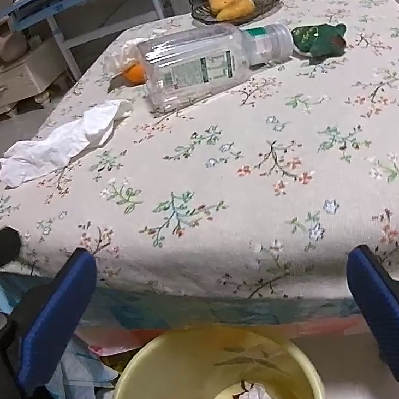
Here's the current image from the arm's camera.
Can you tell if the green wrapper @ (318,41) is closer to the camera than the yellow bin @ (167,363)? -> yes
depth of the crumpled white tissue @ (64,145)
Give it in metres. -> 0.307
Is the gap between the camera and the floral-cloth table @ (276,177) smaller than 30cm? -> yes
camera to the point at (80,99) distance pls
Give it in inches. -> 16.5
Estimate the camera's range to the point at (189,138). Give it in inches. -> 11.1
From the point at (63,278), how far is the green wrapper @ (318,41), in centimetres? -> 32.3
